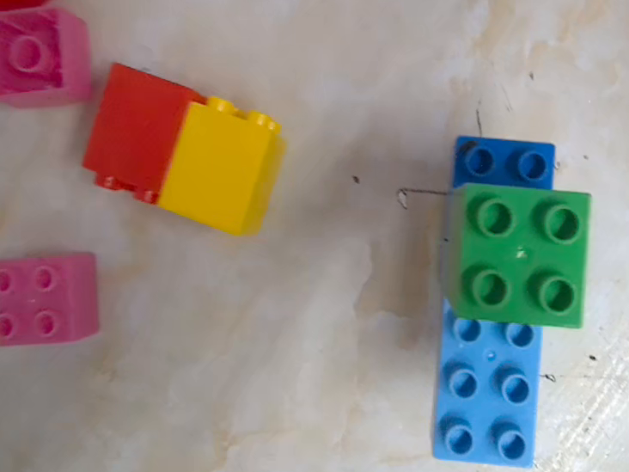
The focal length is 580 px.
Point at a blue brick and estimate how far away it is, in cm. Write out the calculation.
Pixel: (484, 426)
Endpoints: (438, 381), (537, 389)
Apparent size = sqrt((537 - 438)^2 + (389 - 381)^2) = 99 px
Physical size: about 3.0 cm
Depth = focal length * physical size / apparent size = 580 * 3.0 / 99 = 17.6 cm
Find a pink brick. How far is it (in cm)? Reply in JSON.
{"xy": [48, 285], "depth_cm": 21.8}
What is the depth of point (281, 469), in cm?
23.8
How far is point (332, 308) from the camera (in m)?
0.239
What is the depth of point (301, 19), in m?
0.242
